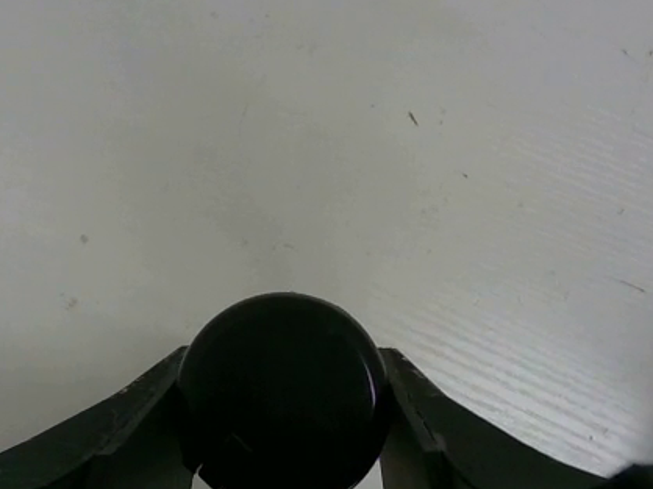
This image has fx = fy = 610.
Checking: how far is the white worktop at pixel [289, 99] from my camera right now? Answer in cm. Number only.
24.5
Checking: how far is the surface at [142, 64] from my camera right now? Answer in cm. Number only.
24.5
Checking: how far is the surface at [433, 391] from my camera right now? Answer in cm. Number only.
11.0
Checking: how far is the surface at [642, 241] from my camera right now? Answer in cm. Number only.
23.7
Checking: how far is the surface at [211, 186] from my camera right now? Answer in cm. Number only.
23.2
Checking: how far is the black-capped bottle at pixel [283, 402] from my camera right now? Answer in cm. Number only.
11.1
